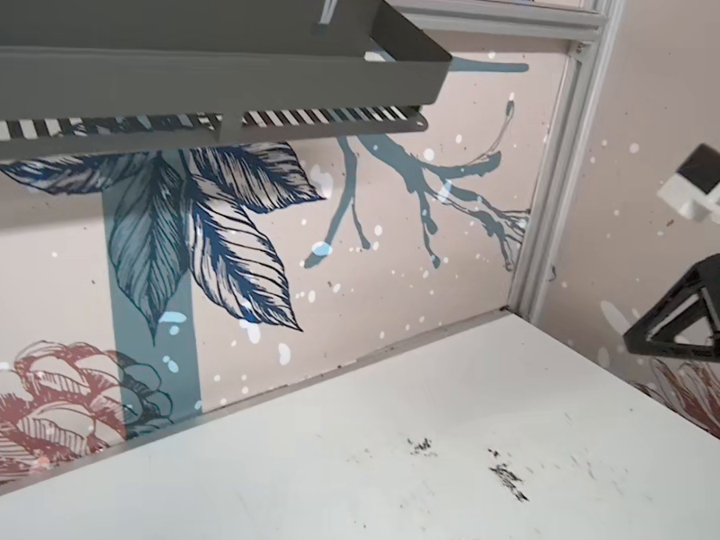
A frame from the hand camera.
deeper of point (374,536) and point (279,360) ... point (279,360)
point (415,191) depth from viewpoint ... 72.4 cm
larger camera distance point (201,67) or point (190,450) ... point (190,450)
camera-to-point (358,3) distance ... 49.9 cm
depth at point (433,89) ... 45.6 cm
Euclidean distance point (279,360) to point (374,536) ... 24.9 cm
3D dist point (415,191) to point (201,67) ... 44.0 cm
